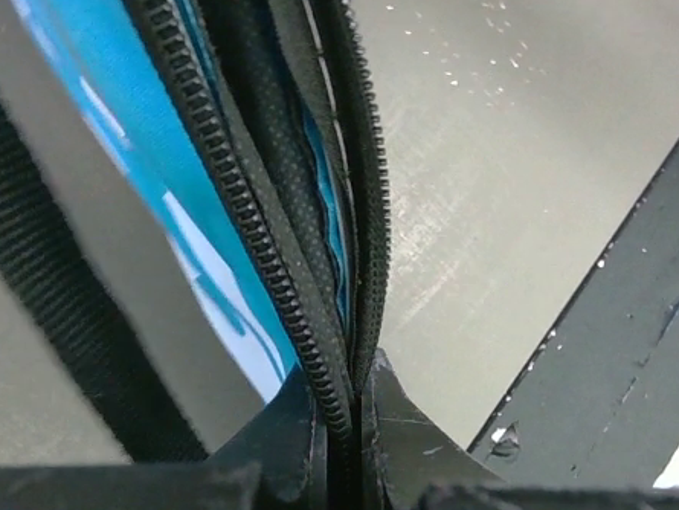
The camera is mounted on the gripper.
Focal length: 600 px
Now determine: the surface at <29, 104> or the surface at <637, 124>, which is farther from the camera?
The surface at <637, 124>.
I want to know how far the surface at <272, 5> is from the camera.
8.6 cm.
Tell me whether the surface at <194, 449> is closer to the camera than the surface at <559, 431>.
Yes.
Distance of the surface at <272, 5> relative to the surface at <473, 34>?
27.7 cm.
